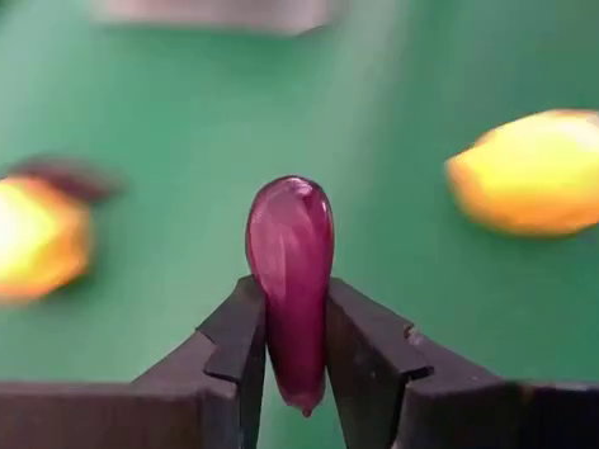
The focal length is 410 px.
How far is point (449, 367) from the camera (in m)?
0.061
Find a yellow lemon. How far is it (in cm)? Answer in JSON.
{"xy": [551, 173], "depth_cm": 17.4}
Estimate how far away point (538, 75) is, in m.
0.246
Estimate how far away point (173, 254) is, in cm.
22.3
